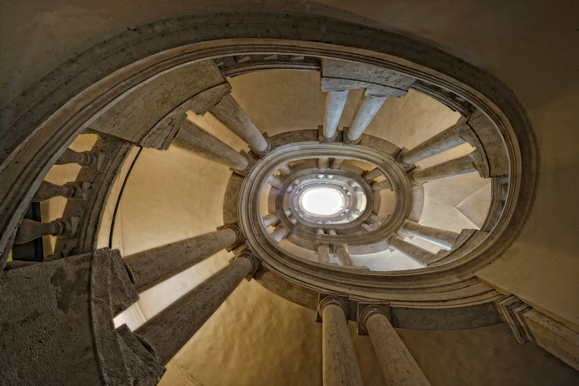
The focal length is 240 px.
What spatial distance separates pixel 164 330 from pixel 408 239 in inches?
411

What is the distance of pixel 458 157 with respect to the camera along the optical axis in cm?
696

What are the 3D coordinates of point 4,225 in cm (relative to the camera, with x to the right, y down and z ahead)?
(-189, 21, 156)

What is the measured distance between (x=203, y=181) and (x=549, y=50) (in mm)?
7339

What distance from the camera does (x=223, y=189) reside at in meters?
7.36

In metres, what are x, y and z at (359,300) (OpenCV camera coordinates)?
(1.40, 2.14, 4.70)

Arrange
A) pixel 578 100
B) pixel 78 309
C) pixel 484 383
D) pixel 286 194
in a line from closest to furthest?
pixel 78 309 < pixel 578 100 < pixel 484 383 < pixel 286 194

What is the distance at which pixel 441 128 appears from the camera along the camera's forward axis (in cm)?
728

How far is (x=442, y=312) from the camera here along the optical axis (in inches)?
162

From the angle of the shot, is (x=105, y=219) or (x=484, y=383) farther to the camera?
(x=105, y=219)

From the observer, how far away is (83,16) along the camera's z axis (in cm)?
198

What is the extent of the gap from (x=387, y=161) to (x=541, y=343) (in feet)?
20.1

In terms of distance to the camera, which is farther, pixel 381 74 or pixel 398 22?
pixel 381 74

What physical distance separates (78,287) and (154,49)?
2440mm

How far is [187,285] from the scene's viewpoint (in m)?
7.22

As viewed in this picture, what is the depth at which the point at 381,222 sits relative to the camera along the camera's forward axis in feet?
37.4

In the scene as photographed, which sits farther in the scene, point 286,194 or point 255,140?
point 286,194

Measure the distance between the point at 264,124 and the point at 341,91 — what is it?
3.05m

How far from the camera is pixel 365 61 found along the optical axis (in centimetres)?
286

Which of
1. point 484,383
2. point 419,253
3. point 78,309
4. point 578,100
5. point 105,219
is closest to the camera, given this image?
point 78,309

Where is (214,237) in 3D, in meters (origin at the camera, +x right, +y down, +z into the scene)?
(-1.69, 1.00, 5.36)

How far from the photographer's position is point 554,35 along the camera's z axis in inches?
98.8

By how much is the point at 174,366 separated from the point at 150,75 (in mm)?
6728
